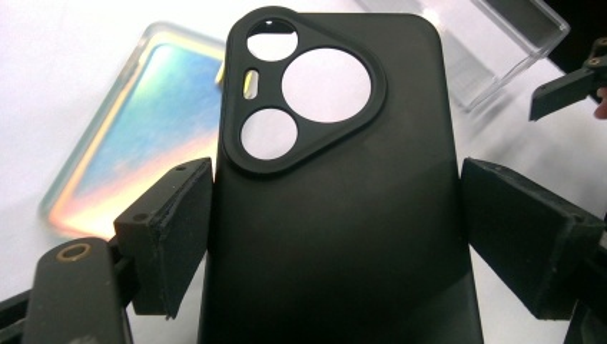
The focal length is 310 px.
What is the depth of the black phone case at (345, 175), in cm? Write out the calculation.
True size ≈ 7.2 cm
Opposite edges: (216, 174), (456, 176)
Size in the image = √((456 − 216)² + (176 − 174)²) = 240 px
Distance from the camera = focal length × true size / size in the image = 310 × 7.2 / 240 = 9.3 cm
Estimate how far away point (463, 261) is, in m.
0.086
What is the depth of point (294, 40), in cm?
25.6
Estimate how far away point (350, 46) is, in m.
0.100
